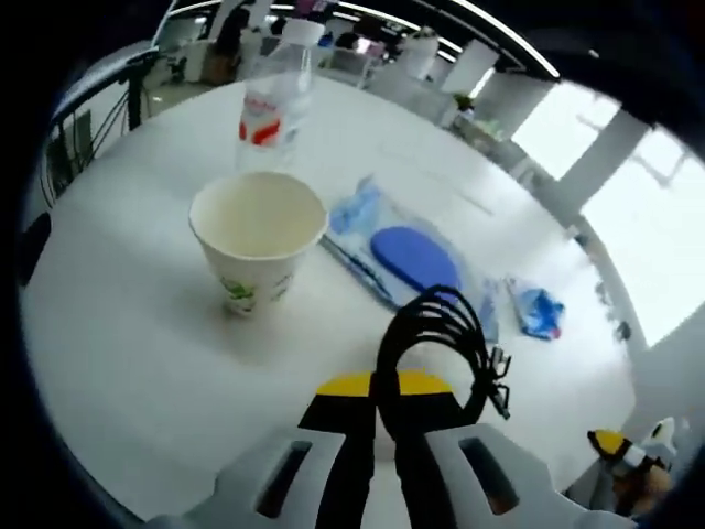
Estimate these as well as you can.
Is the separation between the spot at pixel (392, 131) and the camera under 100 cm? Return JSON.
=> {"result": true}
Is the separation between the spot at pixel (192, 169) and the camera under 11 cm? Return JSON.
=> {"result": false}
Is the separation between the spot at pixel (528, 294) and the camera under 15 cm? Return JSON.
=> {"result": false}
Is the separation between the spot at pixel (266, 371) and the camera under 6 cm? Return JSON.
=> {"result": false}
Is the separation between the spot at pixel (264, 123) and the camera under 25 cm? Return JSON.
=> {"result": true}
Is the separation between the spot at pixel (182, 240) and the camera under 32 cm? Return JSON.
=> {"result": true}
